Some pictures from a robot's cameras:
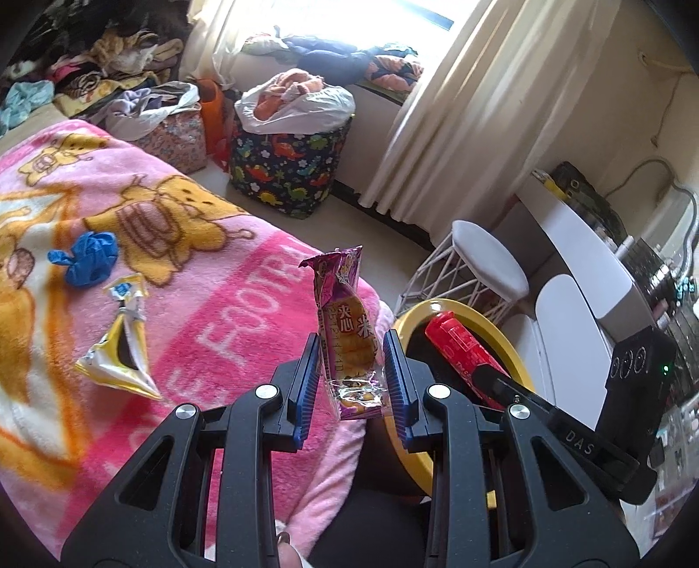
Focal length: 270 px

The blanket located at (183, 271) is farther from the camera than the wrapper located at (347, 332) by 0.131 m.
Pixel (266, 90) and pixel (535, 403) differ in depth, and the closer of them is pixel (535, 403).
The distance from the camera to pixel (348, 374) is 0.111 m.
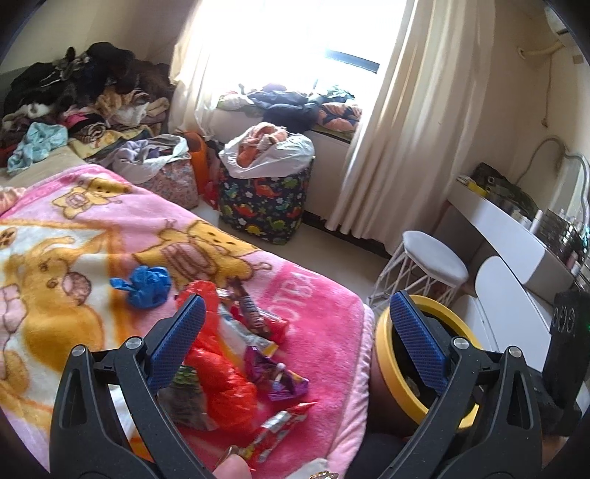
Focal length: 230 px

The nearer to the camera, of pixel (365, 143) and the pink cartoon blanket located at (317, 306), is the pink cartoon blanket located at (317, 306).
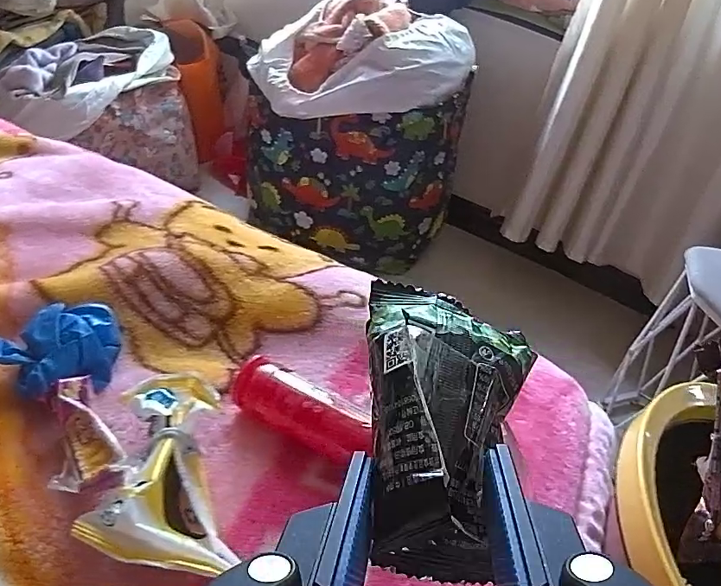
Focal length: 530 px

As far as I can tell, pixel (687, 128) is 1.095 m from the camera.
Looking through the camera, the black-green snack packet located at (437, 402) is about 0.117 m away.
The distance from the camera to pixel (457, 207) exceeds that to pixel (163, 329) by 1.205 m.
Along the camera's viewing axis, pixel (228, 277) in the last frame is 0.348 m out.
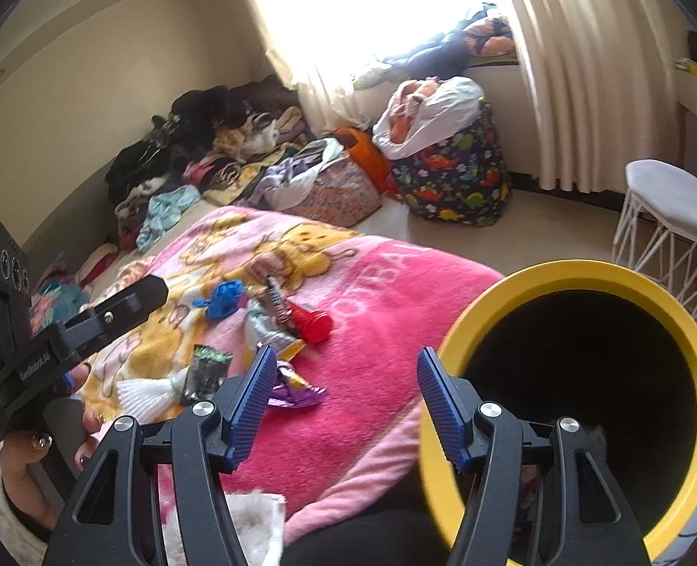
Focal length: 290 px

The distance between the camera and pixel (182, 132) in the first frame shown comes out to 0.948 m.
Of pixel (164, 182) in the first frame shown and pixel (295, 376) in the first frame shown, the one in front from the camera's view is pixel (295, 376) in the first frame shown.
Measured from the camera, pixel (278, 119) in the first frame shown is 0.855 m away.
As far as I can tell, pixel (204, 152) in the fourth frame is 1.421 m from the camera.
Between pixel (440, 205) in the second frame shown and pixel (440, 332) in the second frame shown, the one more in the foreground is pixel (440, 332) in the second frame shown.
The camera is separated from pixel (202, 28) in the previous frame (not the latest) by 1.428 m.
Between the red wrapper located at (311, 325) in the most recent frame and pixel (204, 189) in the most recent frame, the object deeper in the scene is pixel (204, 189) in the most recent frame.
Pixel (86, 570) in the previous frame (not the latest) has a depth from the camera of 0.183 m.
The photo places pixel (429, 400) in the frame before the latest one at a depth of 0.116 m.
